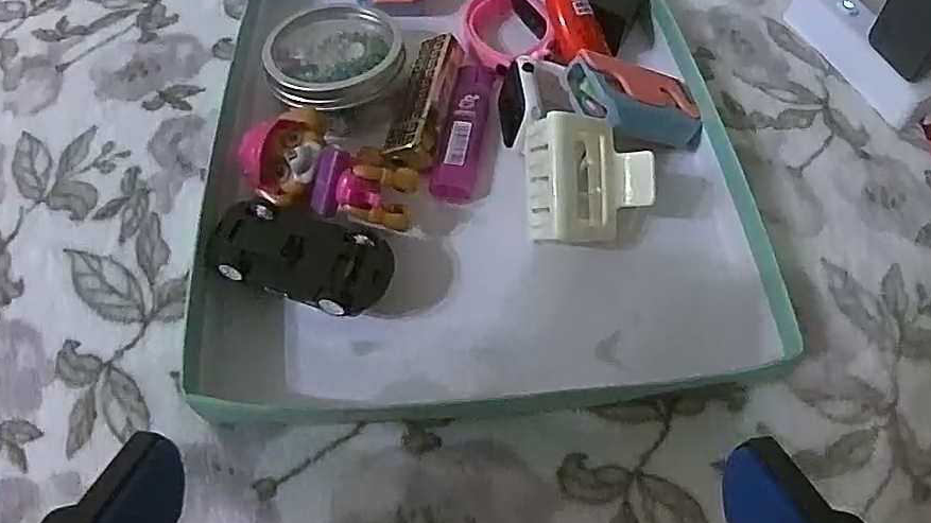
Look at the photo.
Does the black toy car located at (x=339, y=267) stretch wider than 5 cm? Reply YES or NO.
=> NO
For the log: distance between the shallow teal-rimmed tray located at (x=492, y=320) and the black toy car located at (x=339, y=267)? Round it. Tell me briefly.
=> approx 6 cm
